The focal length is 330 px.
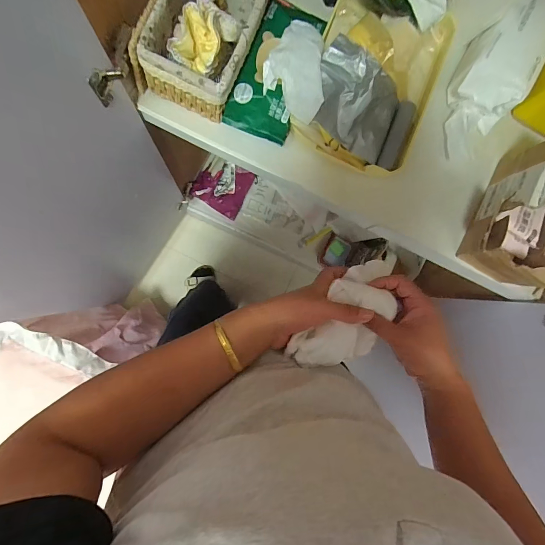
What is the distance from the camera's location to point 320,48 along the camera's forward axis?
1.463 ft

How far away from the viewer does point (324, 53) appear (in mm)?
449

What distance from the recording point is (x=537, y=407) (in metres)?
0.56

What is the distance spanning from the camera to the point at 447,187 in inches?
22.53

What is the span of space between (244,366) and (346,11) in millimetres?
554

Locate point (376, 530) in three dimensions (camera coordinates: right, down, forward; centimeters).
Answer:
(4.6, 11.4, 14.5)

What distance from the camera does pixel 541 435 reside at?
1.804ft

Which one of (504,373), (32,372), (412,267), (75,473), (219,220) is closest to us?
(75,473)

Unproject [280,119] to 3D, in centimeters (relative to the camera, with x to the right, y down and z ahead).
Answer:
(1.2, -22.7, 49.0)

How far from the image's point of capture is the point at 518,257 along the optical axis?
0.56 metres

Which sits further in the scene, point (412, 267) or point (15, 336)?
point (412, 267)

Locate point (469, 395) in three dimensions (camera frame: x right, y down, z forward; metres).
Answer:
(0.207, 0.130, 0.346)

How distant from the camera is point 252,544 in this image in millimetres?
134

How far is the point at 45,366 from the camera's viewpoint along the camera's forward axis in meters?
0.71

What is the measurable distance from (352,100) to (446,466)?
0.48m

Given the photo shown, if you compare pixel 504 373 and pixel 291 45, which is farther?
pixel 504 373

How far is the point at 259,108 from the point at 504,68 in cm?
37.9

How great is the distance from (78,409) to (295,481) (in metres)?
0.19

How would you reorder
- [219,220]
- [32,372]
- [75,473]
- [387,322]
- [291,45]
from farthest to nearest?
1. [219,220]
2. [32,372]
3. [291,45]
4. [387,322]
5. [75,473]

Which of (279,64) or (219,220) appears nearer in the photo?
(279,64)

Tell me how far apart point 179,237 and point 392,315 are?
3.279 ft

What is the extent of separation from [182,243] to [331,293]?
970mm

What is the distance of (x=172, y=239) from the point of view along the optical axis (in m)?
1.23
